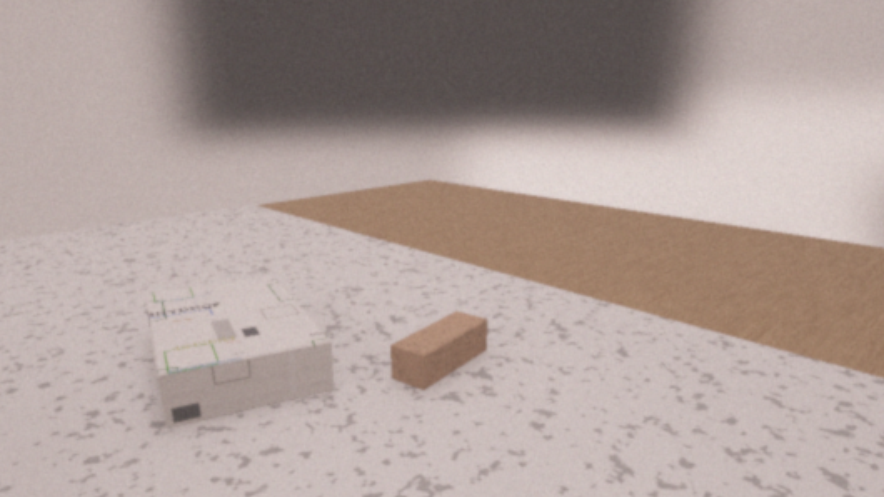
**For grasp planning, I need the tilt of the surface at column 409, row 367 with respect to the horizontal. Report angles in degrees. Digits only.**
90

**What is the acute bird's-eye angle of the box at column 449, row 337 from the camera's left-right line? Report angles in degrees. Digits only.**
54

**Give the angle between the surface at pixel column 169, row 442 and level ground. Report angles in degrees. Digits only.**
0

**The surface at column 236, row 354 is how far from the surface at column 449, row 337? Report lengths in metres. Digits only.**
0.089

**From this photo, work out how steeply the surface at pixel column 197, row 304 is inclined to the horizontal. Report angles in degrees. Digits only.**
0

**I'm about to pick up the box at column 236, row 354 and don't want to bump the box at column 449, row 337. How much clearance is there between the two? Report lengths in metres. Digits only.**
0.025

